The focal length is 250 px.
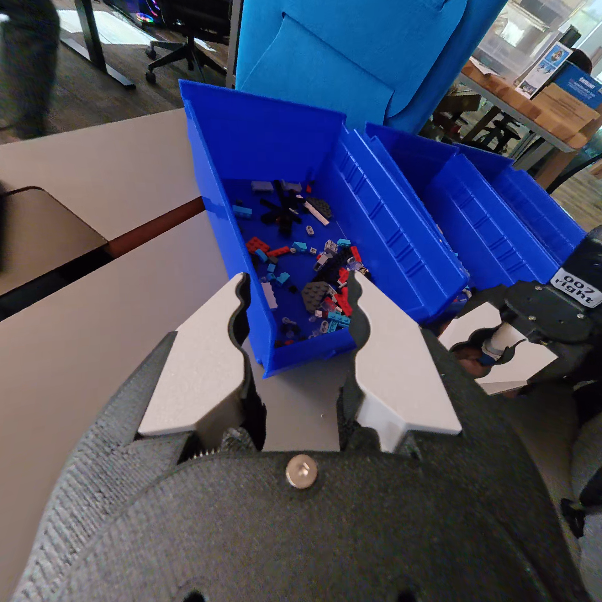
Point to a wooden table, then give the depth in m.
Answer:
[527,107], 1.062 m

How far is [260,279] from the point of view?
285 mm

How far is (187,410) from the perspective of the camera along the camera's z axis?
6.5cm

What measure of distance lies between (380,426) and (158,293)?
0.24m

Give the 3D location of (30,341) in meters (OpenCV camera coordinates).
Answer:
(-0.204, 0.030, 0.191)

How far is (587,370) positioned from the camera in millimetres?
331

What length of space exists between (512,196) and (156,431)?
747 millimetres

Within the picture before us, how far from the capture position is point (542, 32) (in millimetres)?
983

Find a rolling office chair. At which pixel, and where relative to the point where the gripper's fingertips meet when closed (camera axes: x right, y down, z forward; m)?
[190, 49], offset (-0.799, -1.802, 1.672)

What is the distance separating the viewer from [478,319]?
24.8cm

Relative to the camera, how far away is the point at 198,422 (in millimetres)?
63

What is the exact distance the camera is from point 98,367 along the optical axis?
0.647 ft

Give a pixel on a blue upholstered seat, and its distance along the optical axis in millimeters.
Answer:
[342, 58], 357 millimeters

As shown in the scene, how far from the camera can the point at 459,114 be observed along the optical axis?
136.00 inches

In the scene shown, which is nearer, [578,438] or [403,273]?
[403,273]

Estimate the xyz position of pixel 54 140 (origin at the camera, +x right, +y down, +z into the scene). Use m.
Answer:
(-0.282, -0.183, 0.288)

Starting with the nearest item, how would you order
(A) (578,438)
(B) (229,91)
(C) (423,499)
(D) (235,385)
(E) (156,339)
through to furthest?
1. (C) (423,499)
2. (D) (235,385)
3. (E) (156,339)
4. (B) (229,91)
5. (A) (578,438)

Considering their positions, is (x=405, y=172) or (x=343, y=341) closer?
(x=343, y=341)

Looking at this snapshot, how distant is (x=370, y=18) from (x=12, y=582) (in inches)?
23.41

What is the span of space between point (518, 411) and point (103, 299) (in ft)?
1.61
